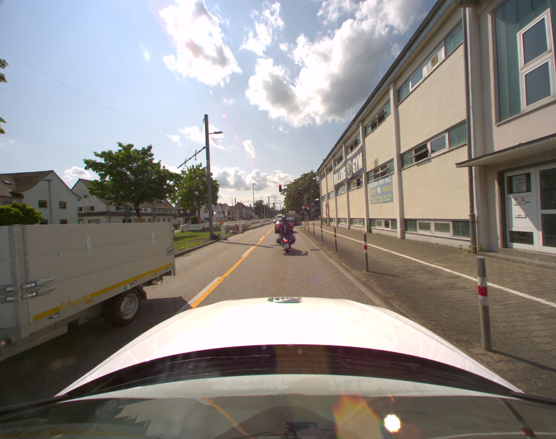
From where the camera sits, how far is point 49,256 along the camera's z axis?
2424 mm

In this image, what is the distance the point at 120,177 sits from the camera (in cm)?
2096

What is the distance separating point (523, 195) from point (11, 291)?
389 inches

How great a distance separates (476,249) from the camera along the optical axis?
20.6 ft

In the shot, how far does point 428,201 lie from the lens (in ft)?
28.2

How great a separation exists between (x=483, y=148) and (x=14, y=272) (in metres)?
10.2

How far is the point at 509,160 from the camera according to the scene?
5497mm

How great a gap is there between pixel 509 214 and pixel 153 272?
885 centimetres

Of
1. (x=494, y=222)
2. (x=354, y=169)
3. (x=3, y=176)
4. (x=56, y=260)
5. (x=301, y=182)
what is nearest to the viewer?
(x=56, y=260)

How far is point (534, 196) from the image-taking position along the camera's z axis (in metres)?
5.91

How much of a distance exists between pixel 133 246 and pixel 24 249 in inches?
42.5

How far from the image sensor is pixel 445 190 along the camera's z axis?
7.67m

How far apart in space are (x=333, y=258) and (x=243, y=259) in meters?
3.37

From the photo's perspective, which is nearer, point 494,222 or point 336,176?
point 494,222

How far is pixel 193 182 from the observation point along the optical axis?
113ft

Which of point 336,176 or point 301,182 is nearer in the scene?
point 336,176

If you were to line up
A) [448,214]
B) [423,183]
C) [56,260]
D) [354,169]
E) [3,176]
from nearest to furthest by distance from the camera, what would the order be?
[56,260] < [448,214] < [423,183] < [354,169] < [3,176]

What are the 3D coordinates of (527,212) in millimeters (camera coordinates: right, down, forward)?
(6226, -141, 5281)

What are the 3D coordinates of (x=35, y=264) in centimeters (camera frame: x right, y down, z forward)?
(-287, 53, 242)

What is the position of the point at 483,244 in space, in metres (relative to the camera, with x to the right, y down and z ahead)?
(6.05, 0.78, 6.24)

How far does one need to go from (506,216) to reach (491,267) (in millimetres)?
2036

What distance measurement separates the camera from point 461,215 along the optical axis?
7.04 meters

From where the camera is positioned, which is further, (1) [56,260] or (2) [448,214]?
(2) [448,214]
